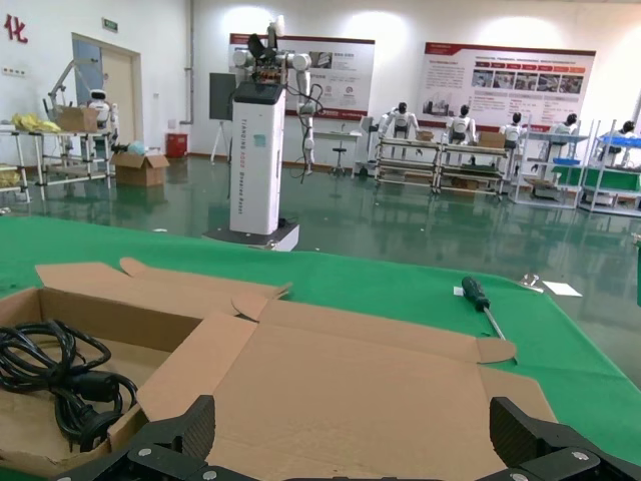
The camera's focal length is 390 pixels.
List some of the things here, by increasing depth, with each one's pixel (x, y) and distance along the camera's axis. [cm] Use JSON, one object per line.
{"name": "open cardboard box", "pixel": [298, 390], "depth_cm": 33.5}
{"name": "black power cable", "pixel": [88, 402], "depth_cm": 35.7}
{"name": "open cardboard box", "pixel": [140, 323], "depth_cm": 45.5}
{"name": "screwdriver", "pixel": [473, 291], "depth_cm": 64.8}
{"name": "white humanoid robot", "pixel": [264, 74], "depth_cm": 255.5}
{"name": "white paper sheet", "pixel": [559, 289], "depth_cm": 289.4}
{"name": "metal shelf rack", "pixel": [22, 187], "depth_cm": 407.6}
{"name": "white humanoid robot", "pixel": [604, 154], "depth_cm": 493.7}
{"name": "white humanoid robot", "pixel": [108, 118], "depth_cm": 504.3}
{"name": "white humanoid robot", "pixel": [549, 150], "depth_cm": 540.7}
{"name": "metal shelf rack", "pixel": [597, 198], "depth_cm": 540.8}
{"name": "metal shelf rack", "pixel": [566, 195], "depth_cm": 563.1}
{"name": "green exit sign", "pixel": [109, 25], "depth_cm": 564.6}
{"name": "white humanoid robot", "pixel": [514, 132], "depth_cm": 567.8}
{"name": "white humanoid robot", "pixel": [461, 129], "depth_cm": 594.8}
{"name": "white humanoid robot", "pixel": [403, 120], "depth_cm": 623.3}
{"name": "red box", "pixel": [176, 143], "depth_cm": 682.2}

